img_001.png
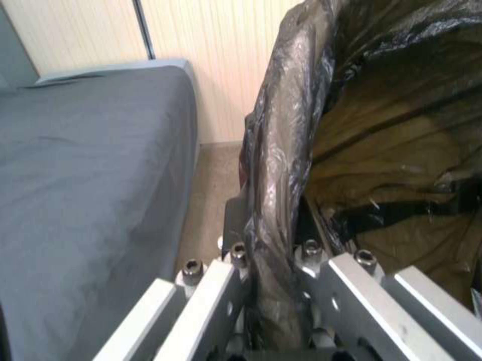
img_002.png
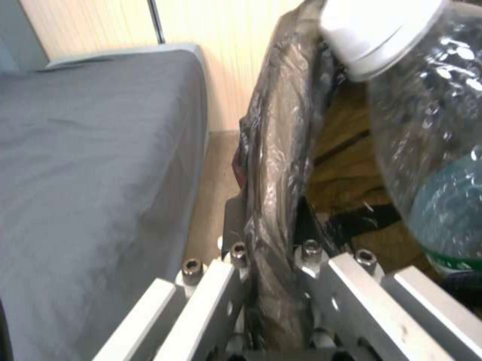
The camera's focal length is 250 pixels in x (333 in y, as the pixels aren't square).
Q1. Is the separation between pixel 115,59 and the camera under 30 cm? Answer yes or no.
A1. No

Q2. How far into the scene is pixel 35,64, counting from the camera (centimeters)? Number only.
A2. 82.3

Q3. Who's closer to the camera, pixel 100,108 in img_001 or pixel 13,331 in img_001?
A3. pixel 13,331 in img_001

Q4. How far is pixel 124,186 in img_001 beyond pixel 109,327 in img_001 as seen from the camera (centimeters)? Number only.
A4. 9.8

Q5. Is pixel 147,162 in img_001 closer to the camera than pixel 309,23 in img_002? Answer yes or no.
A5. No

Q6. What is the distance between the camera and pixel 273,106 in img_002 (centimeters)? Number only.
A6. 11.2

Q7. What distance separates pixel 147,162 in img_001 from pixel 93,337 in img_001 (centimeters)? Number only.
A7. 24.3

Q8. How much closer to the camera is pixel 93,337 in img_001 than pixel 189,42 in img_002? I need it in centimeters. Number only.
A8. 50.2

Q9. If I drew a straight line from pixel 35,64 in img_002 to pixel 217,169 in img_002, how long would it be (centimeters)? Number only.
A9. 67.7

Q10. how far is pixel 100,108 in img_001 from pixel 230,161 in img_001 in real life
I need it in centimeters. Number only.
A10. 45.0

